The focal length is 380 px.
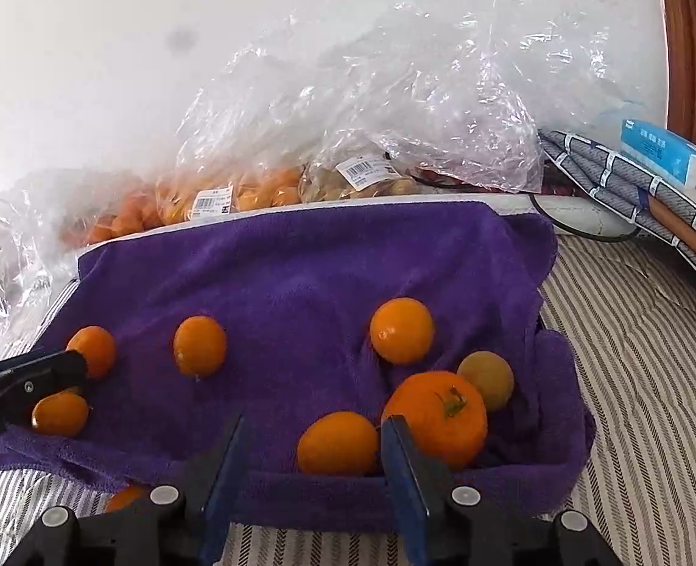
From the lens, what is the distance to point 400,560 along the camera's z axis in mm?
119

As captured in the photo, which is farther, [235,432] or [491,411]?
[491,411]

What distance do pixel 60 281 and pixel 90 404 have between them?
0.206 m

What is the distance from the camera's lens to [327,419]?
139mm

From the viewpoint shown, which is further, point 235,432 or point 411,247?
point 411,247

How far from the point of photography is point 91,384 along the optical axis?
20.8cm

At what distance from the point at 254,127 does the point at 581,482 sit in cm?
41.8

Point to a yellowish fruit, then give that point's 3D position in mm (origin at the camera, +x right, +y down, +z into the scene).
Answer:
(486,381), at (61, 41, 151)

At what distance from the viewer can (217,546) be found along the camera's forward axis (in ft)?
0.209

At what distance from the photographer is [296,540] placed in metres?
0.130

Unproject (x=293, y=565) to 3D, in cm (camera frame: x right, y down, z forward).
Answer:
(-2.0, 11.5, 12.1)

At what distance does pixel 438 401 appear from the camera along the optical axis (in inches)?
5.14

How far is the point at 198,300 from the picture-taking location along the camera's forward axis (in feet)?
0.874

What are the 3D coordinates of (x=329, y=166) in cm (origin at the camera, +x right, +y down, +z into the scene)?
(-1.6, -11.0, 33.9)

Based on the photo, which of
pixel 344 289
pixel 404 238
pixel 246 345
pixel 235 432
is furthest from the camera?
pixel 404 238

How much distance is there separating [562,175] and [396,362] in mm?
251

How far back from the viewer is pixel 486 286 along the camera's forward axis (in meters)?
0.220

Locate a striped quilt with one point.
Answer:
[641, 463]

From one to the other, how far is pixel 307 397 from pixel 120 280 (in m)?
0.207
